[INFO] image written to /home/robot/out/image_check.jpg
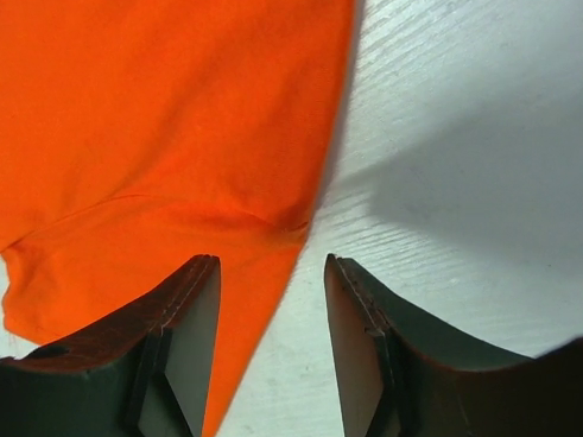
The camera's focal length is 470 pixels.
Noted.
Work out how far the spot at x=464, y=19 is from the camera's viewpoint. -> 12.8 cm
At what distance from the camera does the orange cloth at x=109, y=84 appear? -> 18.8 cm
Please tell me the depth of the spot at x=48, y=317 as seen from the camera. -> 27.7 cm
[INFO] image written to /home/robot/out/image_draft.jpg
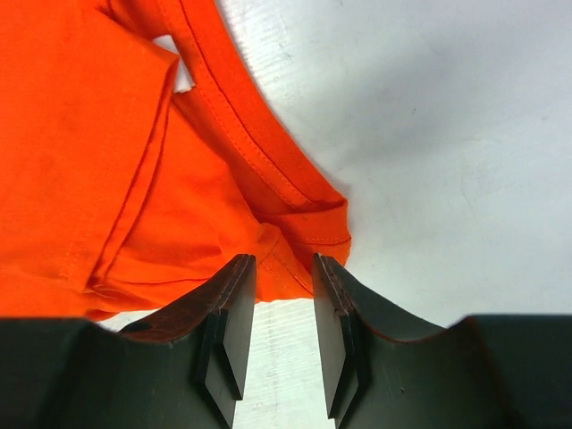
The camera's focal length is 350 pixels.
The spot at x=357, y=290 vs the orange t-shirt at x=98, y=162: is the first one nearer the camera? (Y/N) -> Y
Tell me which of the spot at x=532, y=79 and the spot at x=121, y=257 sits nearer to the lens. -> the spot at x=532, y=79
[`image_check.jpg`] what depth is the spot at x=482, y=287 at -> 15.8 cm
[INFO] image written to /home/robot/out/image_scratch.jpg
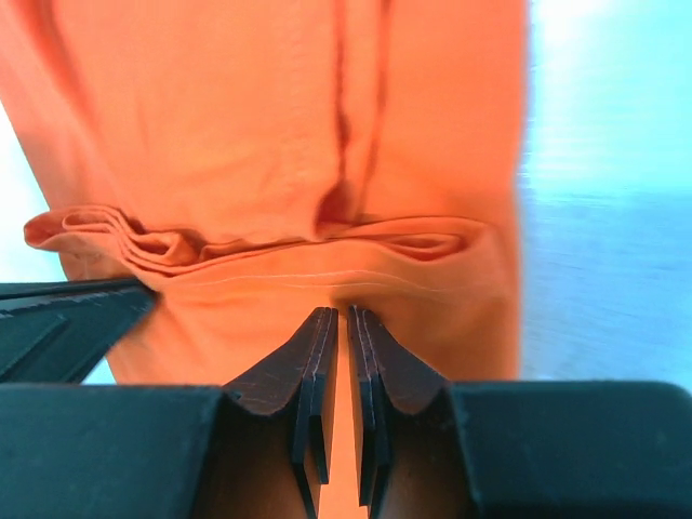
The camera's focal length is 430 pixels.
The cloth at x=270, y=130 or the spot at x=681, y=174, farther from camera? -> the cloth at x=270, y=130
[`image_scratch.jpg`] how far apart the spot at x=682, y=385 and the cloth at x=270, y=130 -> 14.3 cm
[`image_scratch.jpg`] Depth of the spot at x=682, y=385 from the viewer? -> 11.8 cm
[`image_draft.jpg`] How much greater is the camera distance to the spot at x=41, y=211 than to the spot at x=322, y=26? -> 4.0 cm
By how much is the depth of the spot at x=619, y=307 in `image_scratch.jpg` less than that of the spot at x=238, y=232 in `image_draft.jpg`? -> 7.3 cm
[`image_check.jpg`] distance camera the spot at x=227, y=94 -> 16.7 cm
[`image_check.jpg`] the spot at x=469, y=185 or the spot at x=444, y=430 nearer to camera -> the spot at x=444, y=430
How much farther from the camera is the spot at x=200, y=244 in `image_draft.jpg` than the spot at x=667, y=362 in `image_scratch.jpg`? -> 9.0 cm
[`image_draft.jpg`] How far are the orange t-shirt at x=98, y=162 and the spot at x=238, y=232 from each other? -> 8.5 cm
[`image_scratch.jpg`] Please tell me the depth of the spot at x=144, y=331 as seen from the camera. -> 23.2 cm
